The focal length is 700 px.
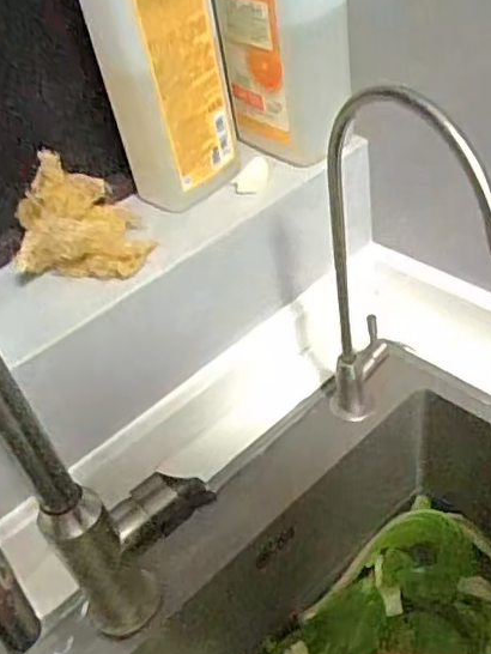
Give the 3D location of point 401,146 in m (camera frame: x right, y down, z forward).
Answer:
(0.143, -0.162, 0.645)

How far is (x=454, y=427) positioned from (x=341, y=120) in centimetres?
31.2

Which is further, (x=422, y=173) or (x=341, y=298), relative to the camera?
(x=422, y=173)

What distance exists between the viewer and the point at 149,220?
1.918 ft

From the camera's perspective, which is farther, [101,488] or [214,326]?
[214,326]

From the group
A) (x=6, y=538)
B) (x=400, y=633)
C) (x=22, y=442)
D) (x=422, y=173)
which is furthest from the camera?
(x=422, y=173)

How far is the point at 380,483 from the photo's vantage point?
2.150 ft

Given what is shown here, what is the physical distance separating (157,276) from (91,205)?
0.073 metres

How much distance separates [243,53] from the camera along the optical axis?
0.588 metres

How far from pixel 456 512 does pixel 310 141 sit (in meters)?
0.377

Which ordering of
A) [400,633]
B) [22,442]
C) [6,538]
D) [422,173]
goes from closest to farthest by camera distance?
[22,442] → [6,538] → [400,633] → [422,173]

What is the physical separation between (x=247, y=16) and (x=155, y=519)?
0.380 meters

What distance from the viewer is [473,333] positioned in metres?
0.656

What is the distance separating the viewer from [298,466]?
0.599 meters

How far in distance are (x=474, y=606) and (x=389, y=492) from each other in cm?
13.1

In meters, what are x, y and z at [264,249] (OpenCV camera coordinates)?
(0.018, -0.065, 0.620)

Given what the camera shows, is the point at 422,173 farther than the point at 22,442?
Yes

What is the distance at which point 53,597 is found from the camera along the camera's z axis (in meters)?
0.524

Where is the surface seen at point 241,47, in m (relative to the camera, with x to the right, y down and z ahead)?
(-0.001, -0.219, 0.587)

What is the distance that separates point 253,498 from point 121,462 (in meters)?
0.111

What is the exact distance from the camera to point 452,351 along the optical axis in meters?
0.686

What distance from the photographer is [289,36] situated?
556 millimetres

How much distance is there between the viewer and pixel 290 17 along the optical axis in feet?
1.788
